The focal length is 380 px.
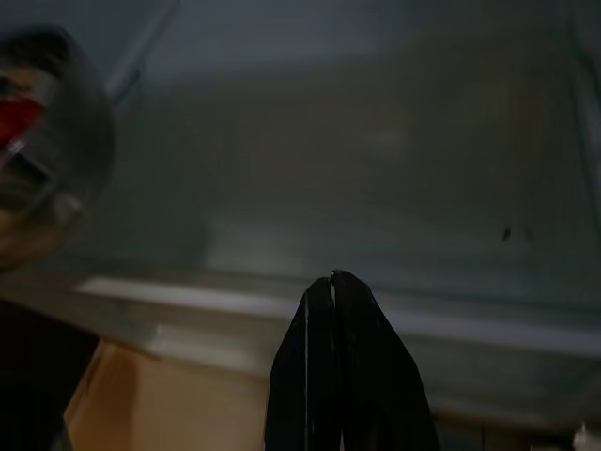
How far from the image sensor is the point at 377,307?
8.5 centimetres

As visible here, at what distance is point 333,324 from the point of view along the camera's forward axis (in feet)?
0.26

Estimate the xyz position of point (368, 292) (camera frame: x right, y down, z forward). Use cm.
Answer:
(1.6, 1.7, 9.0)

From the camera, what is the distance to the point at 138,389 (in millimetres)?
625

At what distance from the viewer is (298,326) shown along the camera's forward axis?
8.0 centimetres

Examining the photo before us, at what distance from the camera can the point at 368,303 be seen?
0.08 metres

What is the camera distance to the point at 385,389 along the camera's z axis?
65mm

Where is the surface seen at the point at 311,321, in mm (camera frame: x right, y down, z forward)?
(2, 21, 79)

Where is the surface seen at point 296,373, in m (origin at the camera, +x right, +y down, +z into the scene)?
(-0.001, 0.028, 0.069)

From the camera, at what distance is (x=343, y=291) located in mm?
88

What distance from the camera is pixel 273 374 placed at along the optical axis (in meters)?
0.07

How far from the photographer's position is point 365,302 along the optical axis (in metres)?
0.08
